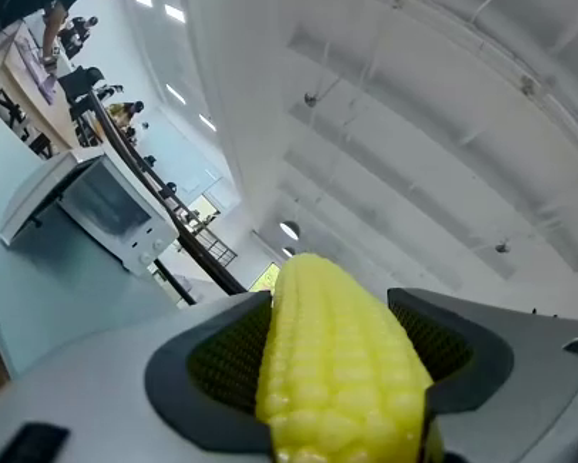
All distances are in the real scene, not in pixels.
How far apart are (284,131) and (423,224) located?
3509mm

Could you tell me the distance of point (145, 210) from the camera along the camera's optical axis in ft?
2.527

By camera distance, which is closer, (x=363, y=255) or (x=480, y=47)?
(x=480, y=47)

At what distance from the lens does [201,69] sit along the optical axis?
2020 millimetres

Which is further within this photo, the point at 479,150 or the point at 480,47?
the point at 479,150

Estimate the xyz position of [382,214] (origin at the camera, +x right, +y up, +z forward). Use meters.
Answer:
(1.955, 0.320, 4.249)

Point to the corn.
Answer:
[335, 373]

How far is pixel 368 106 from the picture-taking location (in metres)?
2.552

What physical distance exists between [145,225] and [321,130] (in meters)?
3.546

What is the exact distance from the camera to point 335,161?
401.9 cm

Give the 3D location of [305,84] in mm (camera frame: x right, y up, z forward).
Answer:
(190, 2317, 2914)

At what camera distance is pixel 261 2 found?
1.655m

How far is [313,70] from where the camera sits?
2530 mm

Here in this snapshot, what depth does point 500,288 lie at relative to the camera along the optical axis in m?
3.291

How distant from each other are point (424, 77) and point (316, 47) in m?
1.596

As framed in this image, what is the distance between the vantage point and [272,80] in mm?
2985

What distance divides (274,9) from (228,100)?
139.0cm

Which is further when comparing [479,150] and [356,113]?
[356,113]
